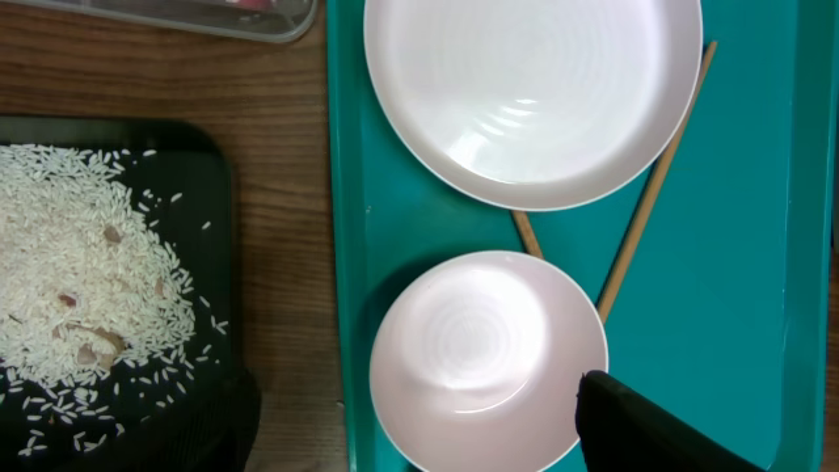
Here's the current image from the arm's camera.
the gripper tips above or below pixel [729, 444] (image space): above
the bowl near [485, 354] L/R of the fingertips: right
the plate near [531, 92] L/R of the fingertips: right
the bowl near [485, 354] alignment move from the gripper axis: 1.5 inches right; 3.9 inches down
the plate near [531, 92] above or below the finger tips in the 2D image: above
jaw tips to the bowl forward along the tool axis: 4.9 inches
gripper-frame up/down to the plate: 1.5 inches up
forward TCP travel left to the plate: 7.3 inches
